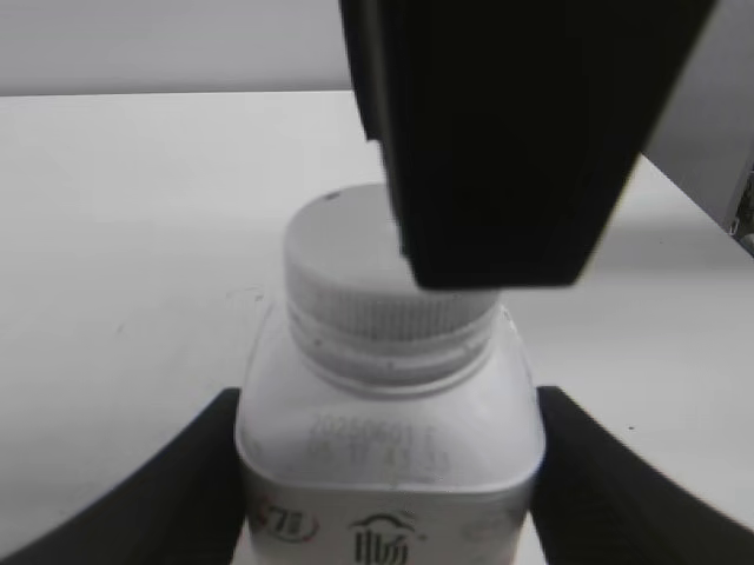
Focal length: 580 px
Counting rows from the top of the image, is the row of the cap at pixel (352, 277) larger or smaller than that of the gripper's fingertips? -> smaller
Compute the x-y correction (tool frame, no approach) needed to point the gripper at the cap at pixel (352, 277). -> 0.6 centimetres left, 4.1 centimetres up
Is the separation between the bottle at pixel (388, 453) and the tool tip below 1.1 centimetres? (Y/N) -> N
